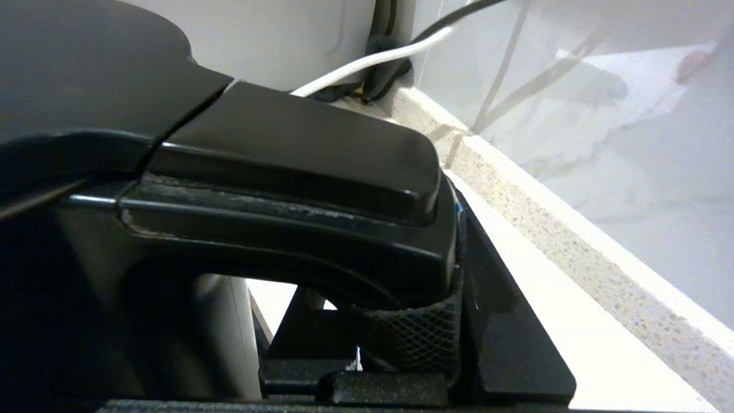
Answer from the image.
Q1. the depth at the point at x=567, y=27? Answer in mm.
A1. 296 mm or so.

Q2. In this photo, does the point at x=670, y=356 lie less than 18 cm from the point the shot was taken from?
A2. No.

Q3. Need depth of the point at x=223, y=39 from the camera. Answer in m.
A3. The depth is 0.352 m.

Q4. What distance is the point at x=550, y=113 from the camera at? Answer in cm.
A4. Roughly 32.9 cm.

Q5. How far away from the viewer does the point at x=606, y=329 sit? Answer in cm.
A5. Roughly 29.7 cm.

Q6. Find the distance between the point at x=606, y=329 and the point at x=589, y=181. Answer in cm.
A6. Best guess: 12.3 cm.

